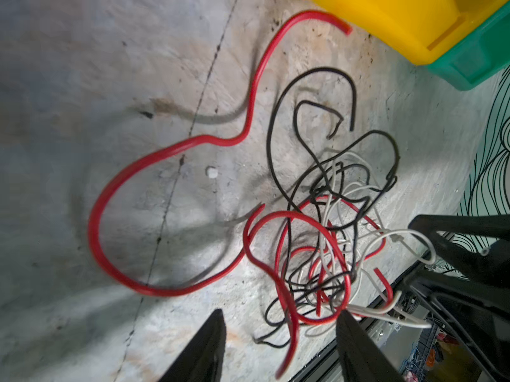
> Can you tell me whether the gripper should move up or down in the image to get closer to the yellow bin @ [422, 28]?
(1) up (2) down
(1) up
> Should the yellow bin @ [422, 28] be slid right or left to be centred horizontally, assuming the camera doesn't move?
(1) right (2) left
(2) left
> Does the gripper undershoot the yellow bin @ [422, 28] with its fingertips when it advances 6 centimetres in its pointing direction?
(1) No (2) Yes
(2) Yes
